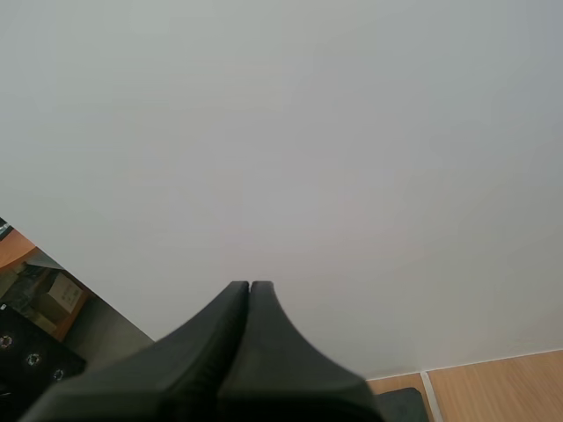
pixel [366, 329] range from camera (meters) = 0.453
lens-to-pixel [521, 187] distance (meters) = 0.300
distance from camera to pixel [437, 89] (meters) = 0.241
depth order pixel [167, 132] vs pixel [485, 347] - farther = pixel [485, 347]
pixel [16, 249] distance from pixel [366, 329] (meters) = 1.833
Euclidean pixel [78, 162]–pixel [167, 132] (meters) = 0.086
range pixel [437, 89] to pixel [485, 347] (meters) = 0.414
